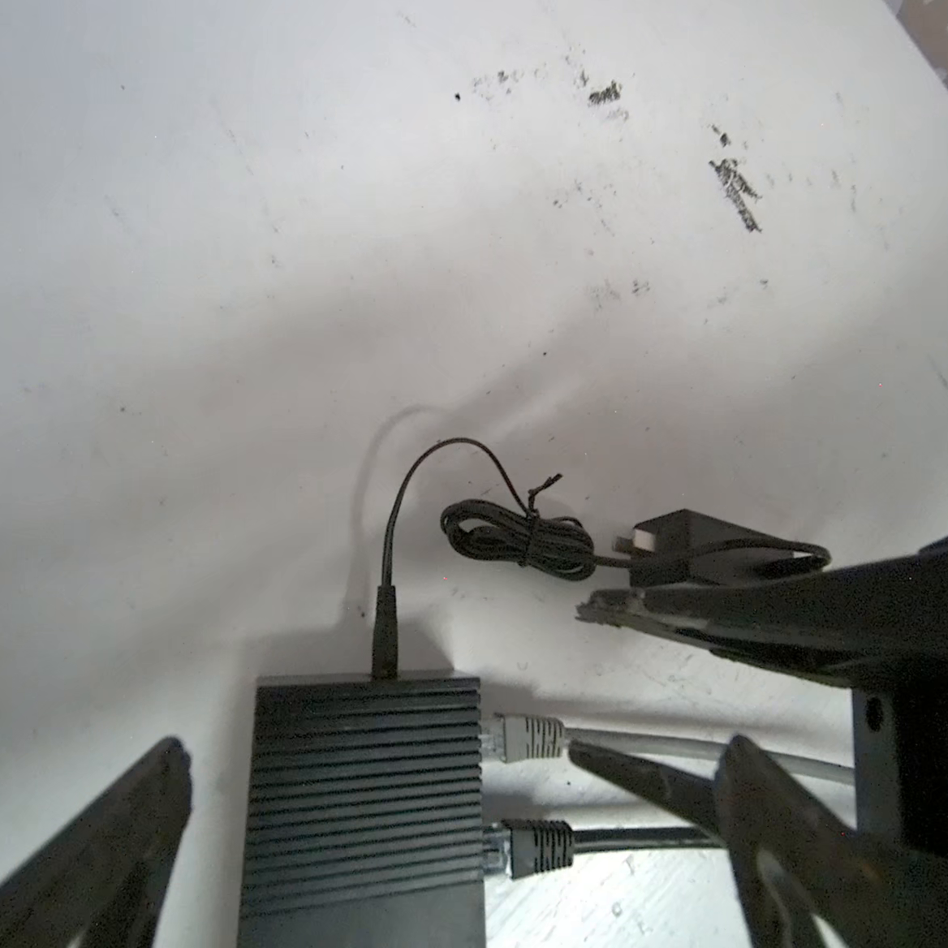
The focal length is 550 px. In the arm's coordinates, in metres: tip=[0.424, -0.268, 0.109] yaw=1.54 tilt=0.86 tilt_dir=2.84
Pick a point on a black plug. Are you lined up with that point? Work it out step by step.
Black plug: at (536, 848)
Spot straight below the gripper: (370, 725)
Error right in the image ≈ 0.055 m
Error up in the image ≈ -0.035 m
Image right, in the arm's axes = (cos(yaw), sin(yaw)) = (cos(1.54), sin(1.54)) = (0.031, 1.000)
Image up, in the arm's axes = (-sin(yaw), cos(yaw)) = (-1.000, 0.031)
Move = error right * image right + error up * image up = 0.055 * (0.031, 1.000) + (-0.035) * (-1.000, 0.031) = (0.037, 0.054) m
New position = tip + move = (0.424, -0.268) + (0.037, 0.054) = (0.461, -0.214) m
Distance to move = sqrt(0.037^2 + 0.054^2) = 0.065 m
Lined up (within 0.02 m)? 0.065 >= 0.02, so no
